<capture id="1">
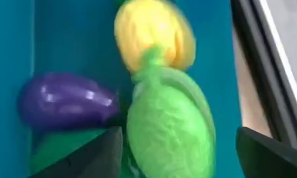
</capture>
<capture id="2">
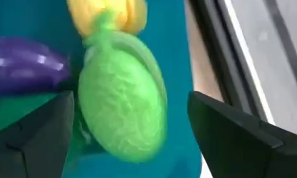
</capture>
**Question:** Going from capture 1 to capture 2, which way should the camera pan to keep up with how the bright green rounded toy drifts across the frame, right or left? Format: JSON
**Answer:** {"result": "left"}

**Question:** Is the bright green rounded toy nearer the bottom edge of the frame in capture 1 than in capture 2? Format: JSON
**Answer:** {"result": "yes"}

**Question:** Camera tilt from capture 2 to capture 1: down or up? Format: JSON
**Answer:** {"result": "up"}

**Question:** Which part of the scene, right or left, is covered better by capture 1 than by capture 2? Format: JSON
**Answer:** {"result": "left"}

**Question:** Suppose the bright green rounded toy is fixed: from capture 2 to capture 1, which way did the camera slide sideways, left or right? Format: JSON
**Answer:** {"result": "left"}

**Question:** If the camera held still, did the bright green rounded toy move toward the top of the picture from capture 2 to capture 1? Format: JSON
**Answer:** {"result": "no"}

